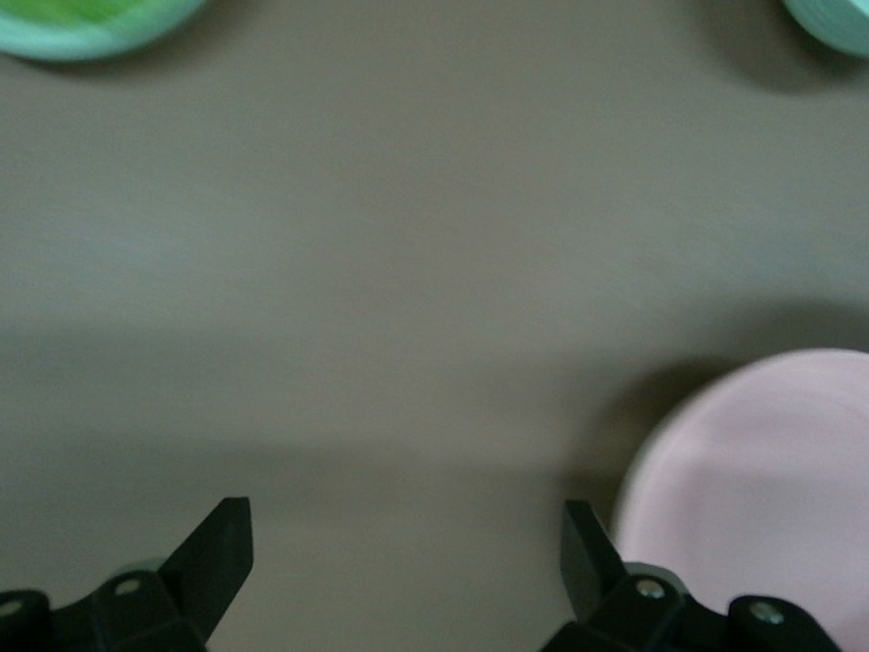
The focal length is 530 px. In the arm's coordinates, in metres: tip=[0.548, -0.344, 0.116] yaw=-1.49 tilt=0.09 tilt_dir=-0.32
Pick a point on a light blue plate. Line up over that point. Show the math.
Light blue plate: pixel (31, 40)
Spot straight below the gripper: (412, 447)
Gap right in the image ≈ -0.182 m
Gap up in the image ≈ 0.209 m
Image right, in the arm's axes = (cos(yaw), sin(yaw)) = (cos(-1.49), sin(-1.49)) = (0.081, -0.997)
Image up, in the arm's axes = (-sin(yaw), cos(yaw)) = (0.997, 0.081)
Move = gap right * image right + gap up * image up = -0.182 * (0.081, -0.997) + 0.209 * (0.997, 0.081) = (0.194, 0.198) m
New position = tip + move = (0.548, -0.344) + (0.194, 0.198) = (0.742, -0.146) m
Length of the move = sqrt(0.194^2 + 0.198^2) = 0.277 m
Lined up already (within 0.02 m)? 0.277 >= 0.02, so no
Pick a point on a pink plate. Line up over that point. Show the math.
Pink plate: pixel (747, 492)
Spot straight below the gripper: (412, 447)
Gap right in the image ≈ 0.180 m
Gap up in the image ≈ -0.029 m
Image right, in the arm's axes = (cos(yaw), sin(yaw)) = (cos(-1.49), sin(-1.49)) = (0.081, -0.997)
Image up, in the arm's axes = (-sin(yaw), cos(yaw)) = (0.997, 0.081)
Move = gap right * image right + gap up * image up = 0.180 * (0.081, -0.997) + (-0.029) * (0.997, 0.081) = (-0.014, -0.182) m
New position = tip + move = (0.548, -0.344) + (-0.014, -0.182) = (0.534, -0.526) m
Length of the move = sqrt((-0.014)^2 + (-0.182)^2) = 0.183 m
Lined up already (within 0.02 m)? 0.183 >= 0.02, so no
